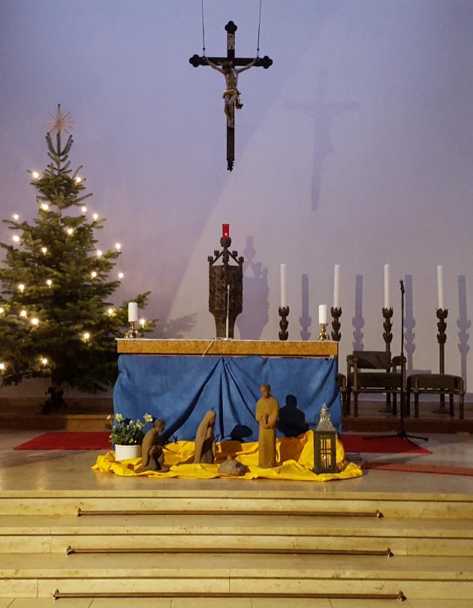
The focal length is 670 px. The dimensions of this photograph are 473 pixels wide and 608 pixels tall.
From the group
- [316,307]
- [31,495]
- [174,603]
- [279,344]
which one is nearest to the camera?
[174,603]

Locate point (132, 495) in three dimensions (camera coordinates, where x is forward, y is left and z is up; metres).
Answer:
(4.29, 0.66, -1.22)

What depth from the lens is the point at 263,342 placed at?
5.50 m

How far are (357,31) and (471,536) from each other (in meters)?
6.94

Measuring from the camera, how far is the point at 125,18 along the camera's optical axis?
888cm

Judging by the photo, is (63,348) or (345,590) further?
(63,348)

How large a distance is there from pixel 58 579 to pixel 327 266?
584cm

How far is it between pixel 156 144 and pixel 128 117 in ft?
1.69

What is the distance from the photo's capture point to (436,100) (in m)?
8.78

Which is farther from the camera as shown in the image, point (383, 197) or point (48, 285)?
point (383, 197)

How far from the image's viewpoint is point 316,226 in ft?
28.6

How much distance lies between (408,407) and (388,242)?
7.32 feet

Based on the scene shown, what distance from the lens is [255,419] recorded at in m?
5.33

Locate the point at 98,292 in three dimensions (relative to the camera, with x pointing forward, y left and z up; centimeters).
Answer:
(748, 153, 13)

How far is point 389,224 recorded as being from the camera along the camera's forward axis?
870 cm

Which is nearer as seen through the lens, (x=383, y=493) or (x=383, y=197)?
(x=383, y=493)

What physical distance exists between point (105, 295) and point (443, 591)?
16.3ft

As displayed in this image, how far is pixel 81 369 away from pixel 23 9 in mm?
4916

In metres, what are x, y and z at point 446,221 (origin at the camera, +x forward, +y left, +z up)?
(8.69, -2.71, 1.07)

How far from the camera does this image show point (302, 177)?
879 centimetres

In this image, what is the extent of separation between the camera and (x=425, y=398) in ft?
28.2

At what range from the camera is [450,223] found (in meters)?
8.69

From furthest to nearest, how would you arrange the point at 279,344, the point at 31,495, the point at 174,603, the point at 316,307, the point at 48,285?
the point at 316,307
the point at 48,285
the point at 279,344
the point at 31,495
the point at 174,603
